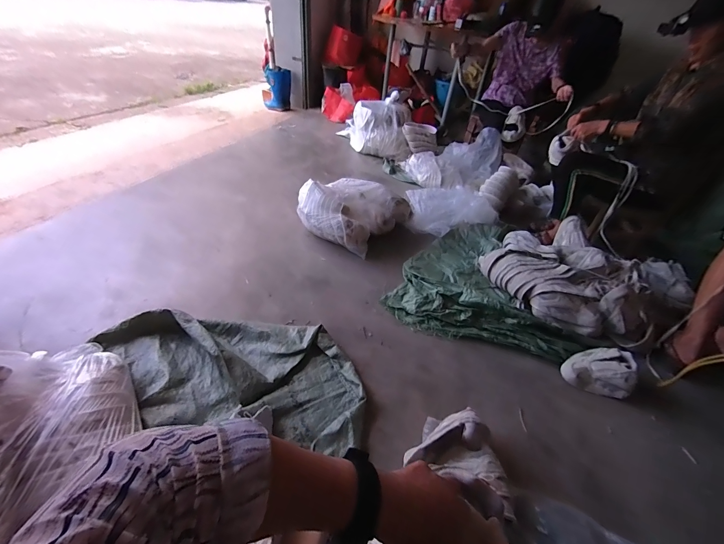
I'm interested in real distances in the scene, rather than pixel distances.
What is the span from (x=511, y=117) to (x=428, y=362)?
1811mm

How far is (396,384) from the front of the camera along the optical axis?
3.299 ft

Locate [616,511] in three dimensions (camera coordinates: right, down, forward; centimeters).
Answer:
(68.4, 64.5, 84.7)

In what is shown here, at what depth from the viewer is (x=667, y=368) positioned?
3.881ft

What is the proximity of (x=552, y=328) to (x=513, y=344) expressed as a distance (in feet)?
0.64

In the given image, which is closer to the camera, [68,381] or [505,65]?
[68,381]

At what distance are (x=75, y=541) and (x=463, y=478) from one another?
1.222 feet

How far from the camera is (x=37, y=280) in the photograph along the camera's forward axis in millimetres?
1143

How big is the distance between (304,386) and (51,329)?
85.8cm

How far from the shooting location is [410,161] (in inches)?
84.92

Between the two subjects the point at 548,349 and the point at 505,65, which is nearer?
the point at 548,349

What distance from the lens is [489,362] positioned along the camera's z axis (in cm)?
109.3

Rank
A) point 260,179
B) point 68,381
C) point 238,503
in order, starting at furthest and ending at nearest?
point 260,179 > point 68,381 > point 238,503

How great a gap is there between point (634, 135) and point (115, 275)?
2.13 m

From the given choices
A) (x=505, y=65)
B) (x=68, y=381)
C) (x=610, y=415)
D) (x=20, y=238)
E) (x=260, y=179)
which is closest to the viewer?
(x=68, y=381)

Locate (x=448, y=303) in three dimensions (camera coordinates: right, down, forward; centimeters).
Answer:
(33.7, 12.3, 123.1)

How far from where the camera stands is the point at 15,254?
4.069 ft

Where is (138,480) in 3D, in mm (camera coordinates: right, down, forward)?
(-138, 129, 195)

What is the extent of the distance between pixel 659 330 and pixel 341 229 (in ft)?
4.31

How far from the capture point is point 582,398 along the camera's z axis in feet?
3.38

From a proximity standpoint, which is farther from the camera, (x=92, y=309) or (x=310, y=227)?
(x=310, y=227)

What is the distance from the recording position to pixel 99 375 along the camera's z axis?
78.5 centimetres

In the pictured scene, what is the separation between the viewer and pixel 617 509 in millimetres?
848
